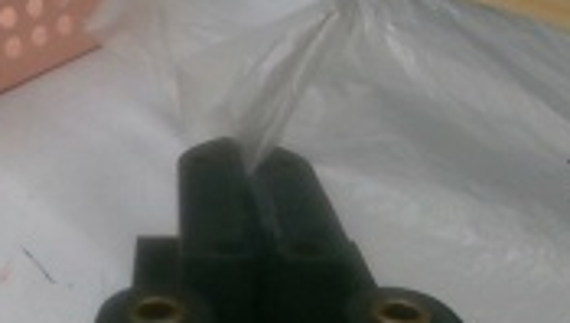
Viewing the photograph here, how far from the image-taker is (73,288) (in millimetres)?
235

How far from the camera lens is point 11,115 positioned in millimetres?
313

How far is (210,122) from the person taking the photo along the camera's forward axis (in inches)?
6.74

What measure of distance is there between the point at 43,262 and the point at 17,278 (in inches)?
0.44

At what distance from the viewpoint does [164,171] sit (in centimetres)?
28.7

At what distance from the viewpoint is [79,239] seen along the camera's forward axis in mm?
254

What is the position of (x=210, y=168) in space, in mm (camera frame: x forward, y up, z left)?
(102, -1, 11)

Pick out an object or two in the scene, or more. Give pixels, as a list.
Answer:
- bag [506, 99]

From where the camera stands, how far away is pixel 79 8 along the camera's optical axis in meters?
0.340

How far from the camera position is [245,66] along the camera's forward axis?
178 mm

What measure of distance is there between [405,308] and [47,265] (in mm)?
194

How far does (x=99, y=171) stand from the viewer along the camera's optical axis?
0.937 ft

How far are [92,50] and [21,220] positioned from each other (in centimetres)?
12.8

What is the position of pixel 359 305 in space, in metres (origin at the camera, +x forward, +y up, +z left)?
(0.074, -0.015, -0.007)
